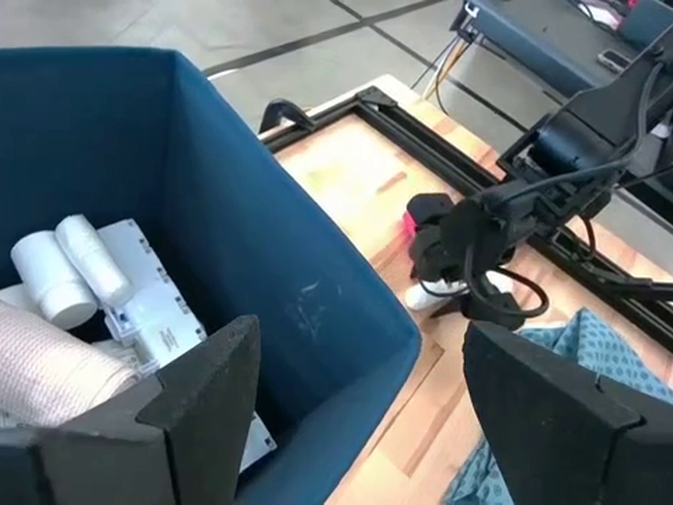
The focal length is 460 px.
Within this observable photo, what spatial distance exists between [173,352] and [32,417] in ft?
0.31

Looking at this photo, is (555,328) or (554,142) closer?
(554,142)

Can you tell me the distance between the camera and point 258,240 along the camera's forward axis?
32.2 cm

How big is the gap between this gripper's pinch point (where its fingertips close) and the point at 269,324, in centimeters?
24.6

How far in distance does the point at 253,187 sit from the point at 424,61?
9.756 feet

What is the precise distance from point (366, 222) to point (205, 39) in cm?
216.3

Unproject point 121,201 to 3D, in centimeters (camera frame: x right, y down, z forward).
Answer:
(-19.0, -4.5, 39.4)

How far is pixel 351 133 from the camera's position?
0.77 m

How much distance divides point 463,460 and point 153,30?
8.288ft

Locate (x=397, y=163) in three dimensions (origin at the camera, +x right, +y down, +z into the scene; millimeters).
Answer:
(100, -147, 758)

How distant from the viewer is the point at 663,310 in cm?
80.8

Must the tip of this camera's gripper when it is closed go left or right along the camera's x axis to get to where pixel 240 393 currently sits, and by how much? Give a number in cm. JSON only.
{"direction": "left", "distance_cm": 2.5}

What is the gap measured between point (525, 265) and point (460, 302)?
11.22 inches

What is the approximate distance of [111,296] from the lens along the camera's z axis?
0.34 meters

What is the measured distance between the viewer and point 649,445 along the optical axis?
0.06 meters

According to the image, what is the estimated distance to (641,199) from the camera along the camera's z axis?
110.5 centimetres

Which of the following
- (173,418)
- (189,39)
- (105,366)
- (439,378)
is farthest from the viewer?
(189,39)

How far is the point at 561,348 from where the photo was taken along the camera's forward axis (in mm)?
623

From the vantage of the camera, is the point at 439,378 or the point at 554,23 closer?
the point at 439,378

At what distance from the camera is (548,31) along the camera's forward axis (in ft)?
3.87

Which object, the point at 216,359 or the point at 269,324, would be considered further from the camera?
the point at 269,324

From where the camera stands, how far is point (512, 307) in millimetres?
490

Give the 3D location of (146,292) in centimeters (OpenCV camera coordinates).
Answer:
(-14.9, 3.1, 35.0)

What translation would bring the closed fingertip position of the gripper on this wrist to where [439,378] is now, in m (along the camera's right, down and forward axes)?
(0.112, 0.125, 0.417)

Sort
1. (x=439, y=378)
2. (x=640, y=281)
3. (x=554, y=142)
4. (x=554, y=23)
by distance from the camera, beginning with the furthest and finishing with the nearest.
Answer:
1. (x=554, y=23)
2. (x=640, y=281)
3. (x=439, y=378)
4. (x=554, y=142)

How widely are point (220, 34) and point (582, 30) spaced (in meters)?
1.85

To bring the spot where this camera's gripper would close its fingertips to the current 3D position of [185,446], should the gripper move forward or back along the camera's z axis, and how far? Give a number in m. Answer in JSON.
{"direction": "back", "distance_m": 0.048}
